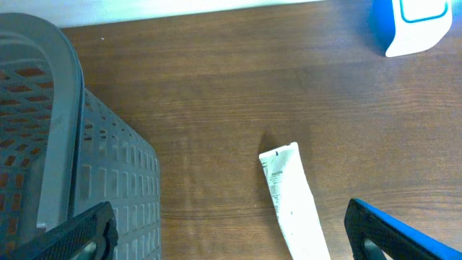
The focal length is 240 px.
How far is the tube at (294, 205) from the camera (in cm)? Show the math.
Real size: about 6.1 cm
Opposite edges: (276, 211), (313, 200)
Size in pixels = sqrt((313 - 276)^2 + (211 - 200)^2) = 39 px
Distance from the camera = focal length * real size / size in pixels = 240 * 6.1 / 39 = 37.5 cm
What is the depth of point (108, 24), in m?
0.524
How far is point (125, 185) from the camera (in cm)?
26.1
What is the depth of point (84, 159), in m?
0.180
